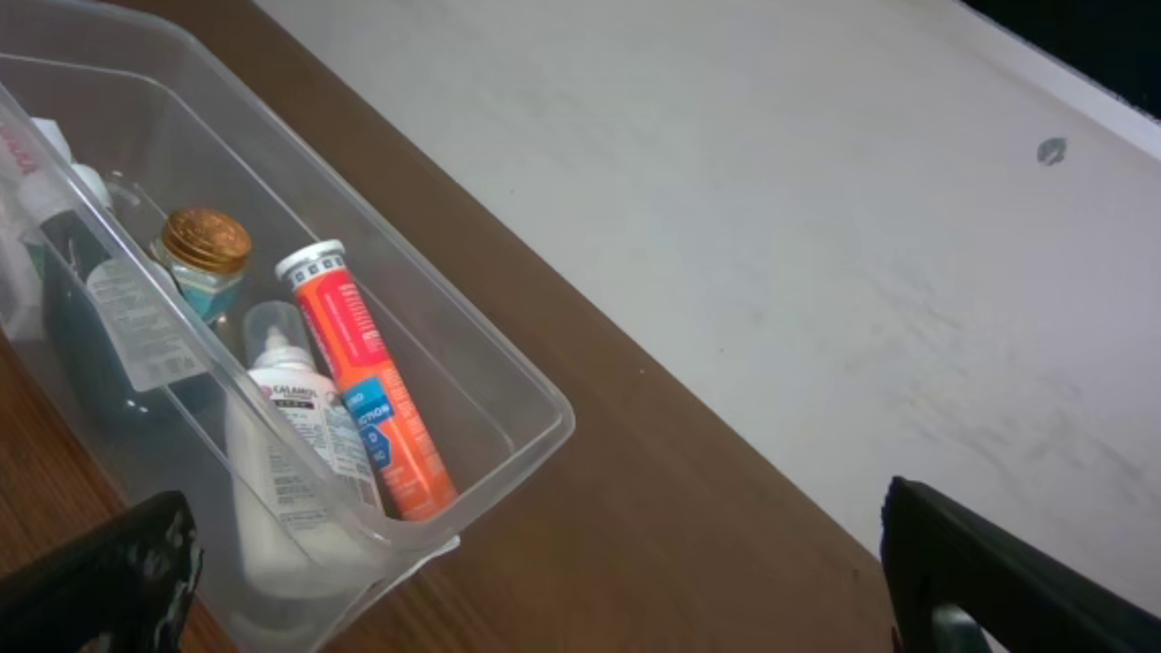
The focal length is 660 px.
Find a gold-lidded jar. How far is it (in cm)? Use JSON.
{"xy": [203, 240], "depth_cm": 31.6}
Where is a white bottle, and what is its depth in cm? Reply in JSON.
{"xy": [298, 388], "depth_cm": 29.7}
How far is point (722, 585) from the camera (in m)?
0.422
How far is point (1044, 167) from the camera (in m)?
0.495
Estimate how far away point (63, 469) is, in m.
0.249
